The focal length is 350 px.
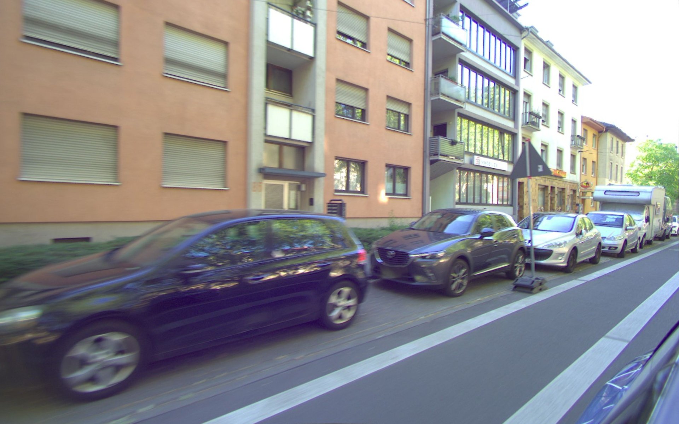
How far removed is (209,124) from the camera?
10.1 meters

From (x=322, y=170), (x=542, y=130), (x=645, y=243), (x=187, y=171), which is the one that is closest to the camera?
(x=187, y=171)

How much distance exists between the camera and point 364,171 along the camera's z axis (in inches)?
571

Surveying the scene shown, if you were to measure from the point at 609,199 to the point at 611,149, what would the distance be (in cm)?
2542

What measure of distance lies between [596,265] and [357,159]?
857 cm

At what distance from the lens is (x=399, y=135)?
15.7 metres

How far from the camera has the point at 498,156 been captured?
2226 centimetres

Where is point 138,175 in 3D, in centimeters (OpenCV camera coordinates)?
(-504, -79, 900)

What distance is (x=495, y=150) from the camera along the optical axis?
2239cm

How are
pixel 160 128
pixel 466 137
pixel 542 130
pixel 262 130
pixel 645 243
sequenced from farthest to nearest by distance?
pixel 542 130 → pixel 466 137 → pixel 645 243 → pixel 262 130 → pixel 160 128

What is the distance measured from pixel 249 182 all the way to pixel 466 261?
6.99 metres

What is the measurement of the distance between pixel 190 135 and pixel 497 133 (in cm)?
1944

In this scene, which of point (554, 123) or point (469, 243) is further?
point (554, 123)

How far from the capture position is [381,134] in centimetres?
1491

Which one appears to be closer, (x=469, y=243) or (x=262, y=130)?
(x=469, y=243)

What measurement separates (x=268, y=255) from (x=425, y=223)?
3.64 metres

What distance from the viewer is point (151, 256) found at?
10.8ft

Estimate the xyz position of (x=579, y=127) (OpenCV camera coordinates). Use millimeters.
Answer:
(22659, -7245, 32580)

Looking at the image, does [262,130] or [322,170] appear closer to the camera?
[262,130]

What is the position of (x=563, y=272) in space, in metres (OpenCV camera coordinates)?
(5.77, 1.56, 8.85)

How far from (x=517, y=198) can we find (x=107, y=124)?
23474mm

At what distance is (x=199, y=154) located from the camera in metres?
10.1

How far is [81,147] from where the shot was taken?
27.4ft
